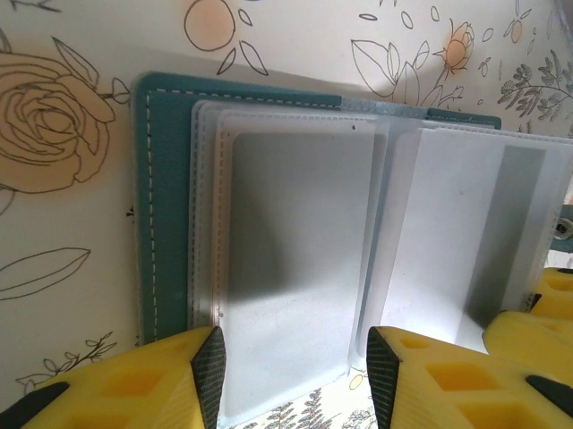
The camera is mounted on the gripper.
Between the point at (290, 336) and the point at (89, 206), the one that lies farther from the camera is the point at (290, 336).
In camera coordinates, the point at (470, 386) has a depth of 68 mm.
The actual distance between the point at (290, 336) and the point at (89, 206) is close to 66 mm.
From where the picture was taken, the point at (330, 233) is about 103 mm away.
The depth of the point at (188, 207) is 86 mm.
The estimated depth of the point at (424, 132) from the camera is 118 mm.
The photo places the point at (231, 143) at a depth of 79 mm.
